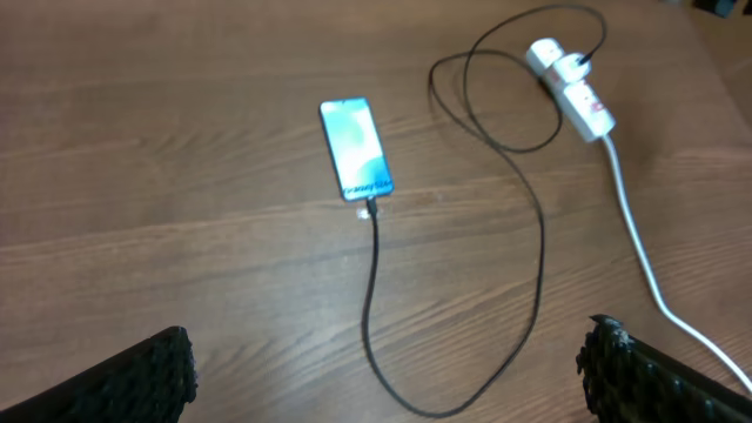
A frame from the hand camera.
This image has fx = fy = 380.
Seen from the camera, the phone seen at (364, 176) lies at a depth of 54cm.
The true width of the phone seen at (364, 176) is 8cm.
